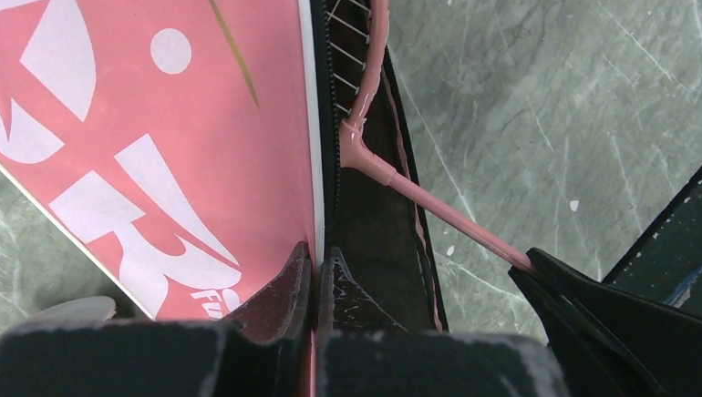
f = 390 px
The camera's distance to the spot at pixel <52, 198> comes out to 22.3 centimetres.
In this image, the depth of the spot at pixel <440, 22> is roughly 25.8 centimetres.
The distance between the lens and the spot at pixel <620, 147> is 30.9 centimetres.
